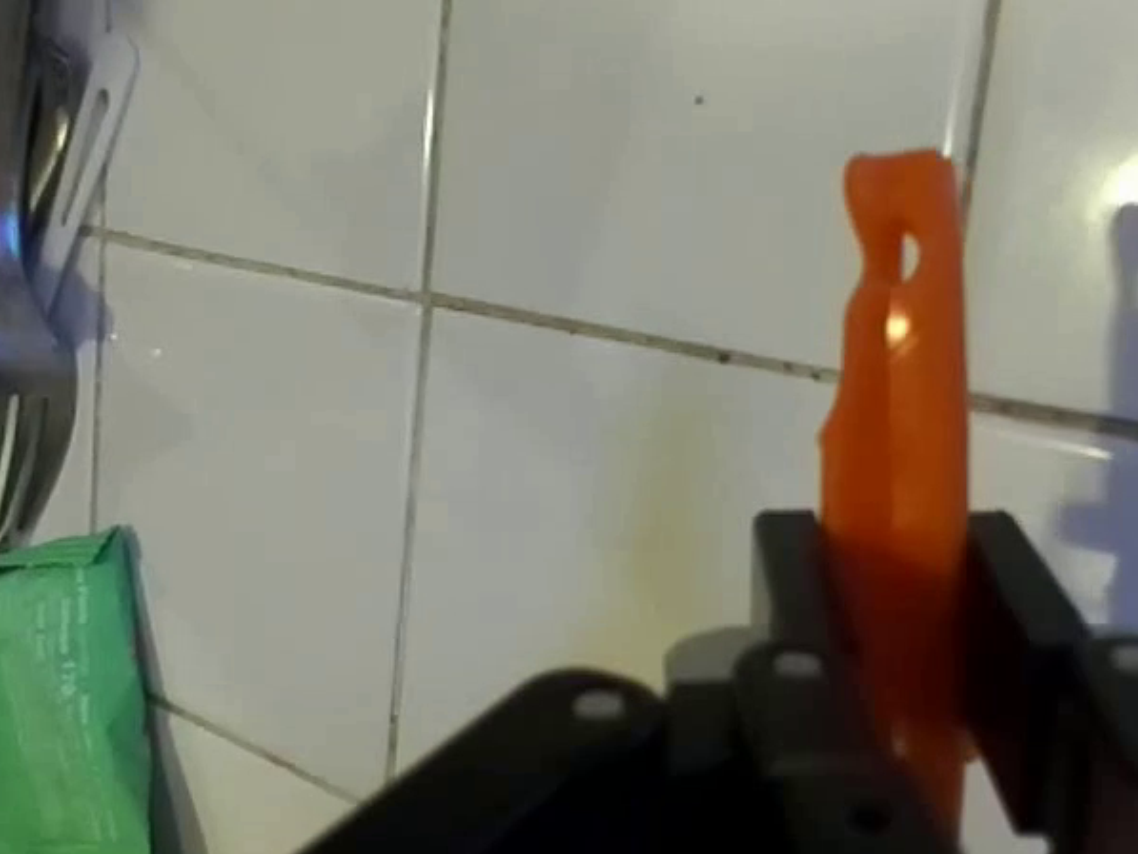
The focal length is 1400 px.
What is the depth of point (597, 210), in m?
0.255
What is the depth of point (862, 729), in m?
0.117
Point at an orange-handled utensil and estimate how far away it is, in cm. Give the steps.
Location: (898, 422)
Edges: (822, 488), (967, 488)
Span in pixels = 967 − 822 = 145 px
True span ≈ 1.6 cm
Depth = focal length × true span ÷ span in pixels = 1400 × 1.6 ÷ 145 = 15.4 cm
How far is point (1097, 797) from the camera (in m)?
0.123
